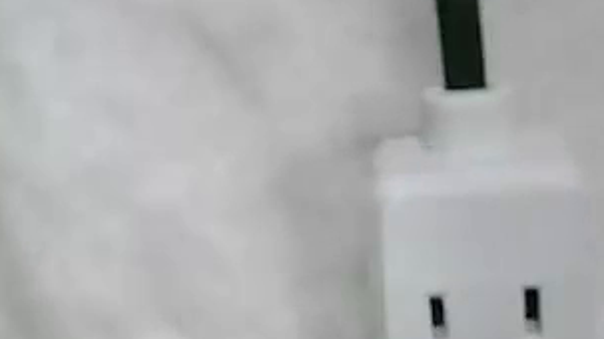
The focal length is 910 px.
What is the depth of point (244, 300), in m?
0.13
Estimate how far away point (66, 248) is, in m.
0.12
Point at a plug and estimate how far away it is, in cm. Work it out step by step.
Pixel: (483, 266)
Edges: (377, 296), (592, 288)
Apparent size = √((592 − 377)² + (296 − 288)²) = 215 px
True size ≈ 2.5 cm
Distance from the camera = focal length × true size / apparent size = 910 × 2.5 / 215 = 10.6 cm
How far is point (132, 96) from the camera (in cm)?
11.2
